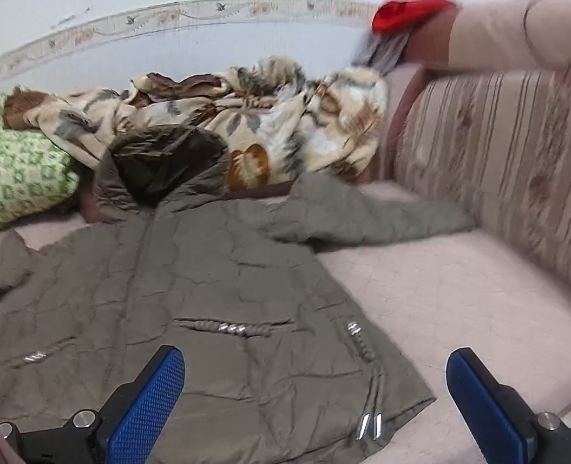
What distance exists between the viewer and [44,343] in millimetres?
314

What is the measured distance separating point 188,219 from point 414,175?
57.3 cm

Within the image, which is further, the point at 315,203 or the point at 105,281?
the point at 315,203

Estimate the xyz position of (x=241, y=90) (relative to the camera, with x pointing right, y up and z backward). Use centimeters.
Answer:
(-13.2, 40.8, -89.7)

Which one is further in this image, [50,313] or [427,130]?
[427,130]

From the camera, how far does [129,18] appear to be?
0.845 m

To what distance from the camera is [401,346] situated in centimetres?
34.1

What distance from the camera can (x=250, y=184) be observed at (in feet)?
2.622

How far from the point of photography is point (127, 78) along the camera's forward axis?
0.924m

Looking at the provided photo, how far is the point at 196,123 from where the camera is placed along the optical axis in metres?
0.798

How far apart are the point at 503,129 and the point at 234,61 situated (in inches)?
32.73

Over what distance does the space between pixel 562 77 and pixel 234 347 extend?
2.087 feet

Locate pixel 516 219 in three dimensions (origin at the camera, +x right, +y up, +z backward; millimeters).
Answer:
(414, 29, -497)

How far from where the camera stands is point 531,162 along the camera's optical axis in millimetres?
448

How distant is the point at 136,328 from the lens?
0.346 m

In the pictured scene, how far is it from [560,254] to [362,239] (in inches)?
13.52

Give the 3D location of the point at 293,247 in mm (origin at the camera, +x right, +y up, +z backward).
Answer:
(11, -23, -499)

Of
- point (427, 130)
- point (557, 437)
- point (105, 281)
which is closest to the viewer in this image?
point (557, 437)

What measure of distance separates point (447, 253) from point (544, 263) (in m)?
0.182

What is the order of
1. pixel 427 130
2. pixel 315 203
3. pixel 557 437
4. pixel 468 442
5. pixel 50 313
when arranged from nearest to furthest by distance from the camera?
pixel 557 437
pixel 468 442
pixel 50 313
pixel 315 203
pixel 427 130

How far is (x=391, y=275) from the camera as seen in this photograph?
0.480 m

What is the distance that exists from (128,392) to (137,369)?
9.70 inches

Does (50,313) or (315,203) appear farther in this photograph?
(315,203)
